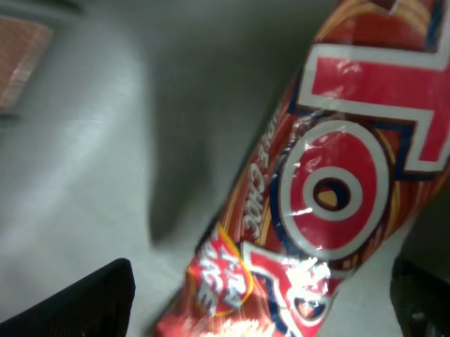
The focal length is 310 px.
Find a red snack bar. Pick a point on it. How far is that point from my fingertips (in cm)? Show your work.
Where the fingertips would meet: at (256, 276), depth ~ 9.5 cm
Red snack bar: at (423, 68), depth ~ 6.2 cm
Ahead = object depth - fingertip depth = 6.2 - 9.5 = -3.3 cm
Right of the fingertips ~ 3.5 cm
Down from the fingertips ~ -5.4 cm
Straight-line distance = sqrt(ahead**2 + right**2 + down**2) = sqrt((-3.3)**2 + 3.5**2 + (-5.4)**2) = 7.2 cm
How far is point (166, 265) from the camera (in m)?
0.11
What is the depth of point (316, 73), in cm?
6.6
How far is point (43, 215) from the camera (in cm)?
10.8
